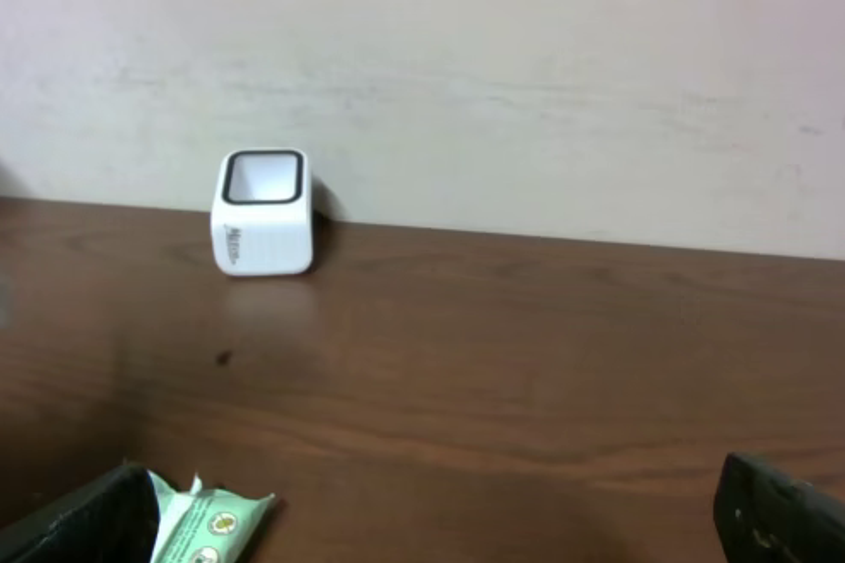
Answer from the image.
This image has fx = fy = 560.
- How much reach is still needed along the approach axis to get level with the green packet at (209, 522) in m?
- 0.114 metres
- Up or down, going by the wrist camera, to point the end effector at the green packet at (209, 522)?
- Down
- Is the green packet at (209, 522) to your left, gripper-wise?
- Yes
